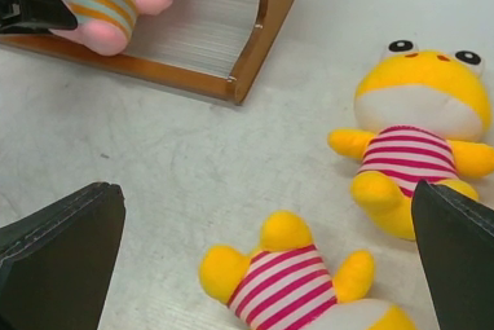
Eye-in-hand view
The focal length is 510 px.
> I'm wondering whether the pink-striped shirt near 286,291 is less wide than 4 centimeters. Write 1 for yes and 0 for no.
0
